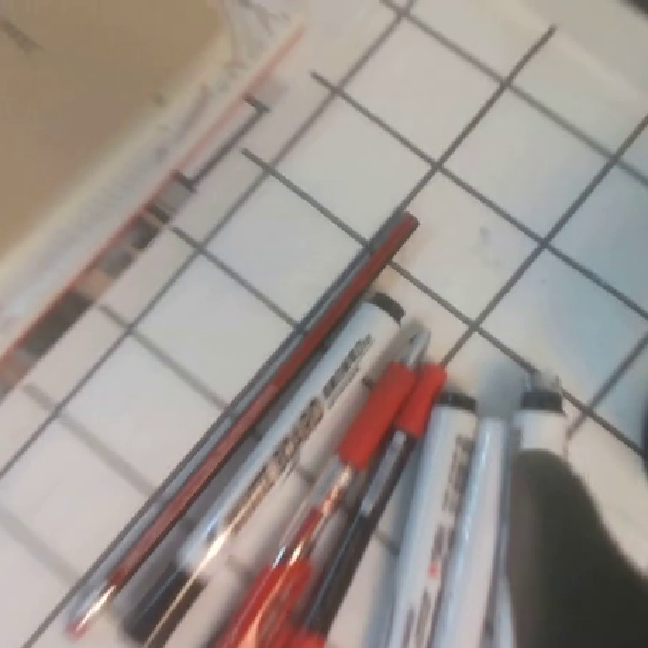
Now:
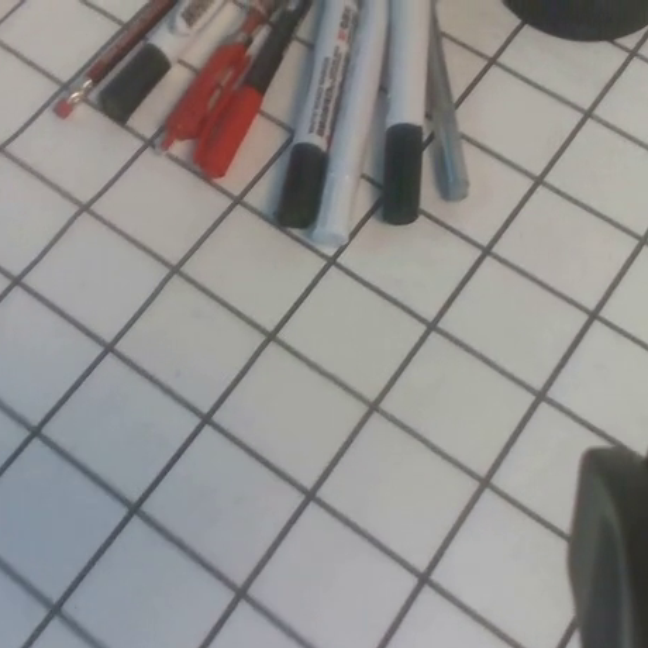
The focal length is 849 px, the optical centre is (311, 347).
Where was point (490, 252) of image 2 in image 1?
out of view
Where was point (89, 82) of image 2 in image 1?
[108, 591]
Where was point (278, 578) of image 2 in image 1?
out of view
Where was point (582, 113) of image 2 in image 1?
out of view
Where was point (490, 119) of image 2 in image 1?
out of view
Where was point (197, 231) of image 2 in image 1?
out of view
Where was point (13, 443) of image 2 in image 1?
out of view
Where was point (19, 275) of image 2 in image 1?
out of view
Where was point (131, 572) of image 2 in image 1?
out of view
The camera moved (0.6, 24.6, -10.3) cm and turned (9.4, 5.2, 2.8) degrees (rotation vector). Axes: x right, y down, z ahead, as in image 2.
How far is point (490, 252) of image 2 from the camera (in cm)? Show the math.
Same point in image 1: out of view, so can't triangulate
Depth: about 34.0 cm
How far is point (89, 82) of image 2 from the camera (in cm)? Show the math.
Same point in image 1: (108, 591)
Lens distortion: small
Without the rotation = (108, 591) rotated by (-9.4, -5.2, -2.8) degrees = (25, 773)
Shift in y = 773 - 82 = 691 px
Pixels from centre = 773 - 347 = 426 px
Depth = (focal length * move down - pixels from centre * move ahead) / shift = (849 * 24.6 - 426 * (-10.3)) / 691 = (20885.4 - (-4387.8)) / 691 = 25273.2 / 691 = 36.6 cm
